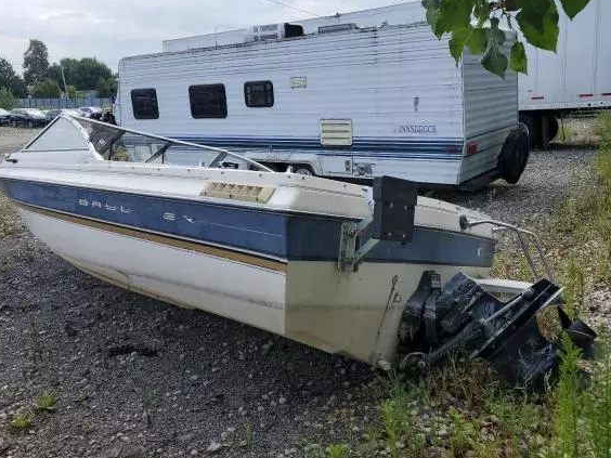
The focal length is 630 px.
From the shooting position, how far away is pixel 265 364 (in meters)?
4.34

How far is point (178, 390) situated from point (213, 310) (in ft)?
2.39

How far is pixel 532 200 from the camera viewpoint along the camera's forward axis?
9.24m

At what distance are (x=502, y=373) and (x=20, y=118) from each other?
40.8 metres

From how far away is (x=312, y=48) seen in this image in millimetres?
9443

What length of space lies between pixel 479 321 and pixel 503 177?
22.0 ft

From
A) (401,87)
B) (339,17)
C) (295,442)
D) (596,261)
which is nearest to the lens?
(295,442)

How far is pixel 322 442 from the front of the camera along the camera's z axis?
337 centimetres

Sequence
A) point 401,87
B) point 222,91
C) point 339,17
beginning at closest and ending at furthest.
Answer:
1. point 401,87
2. point 222,91
3. point 339,17

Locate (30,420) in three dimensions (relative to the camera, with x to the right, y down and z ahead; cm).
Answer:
(-164, 115, 379)

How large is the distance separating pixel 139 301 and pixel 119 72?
26.2 ft

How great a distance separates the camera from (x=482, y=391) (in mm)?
3547

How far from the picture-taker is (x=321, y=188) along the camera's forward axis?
126 inches

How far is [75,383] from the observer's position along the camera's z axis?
426 centimetres

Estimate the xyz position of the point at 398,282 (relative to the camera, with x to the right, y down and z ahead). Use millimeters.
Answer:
(549, 314, 3711)

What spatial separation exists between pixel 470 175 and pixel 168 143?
17.4 ft

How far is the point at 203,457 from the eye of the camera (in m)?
3.38

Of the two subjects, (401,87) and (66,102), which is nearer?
(401,87)

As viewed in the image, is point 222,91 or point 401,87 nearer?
point 401,87

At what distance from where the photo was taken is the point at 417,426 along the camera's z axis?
133 inches

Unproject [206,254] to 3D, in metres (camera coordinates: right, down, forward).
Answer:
(-0.56, 0.15, 3.55)

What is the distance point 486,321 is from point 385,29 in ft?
19.9

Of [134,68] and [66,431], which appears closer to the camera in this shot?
[66,431]
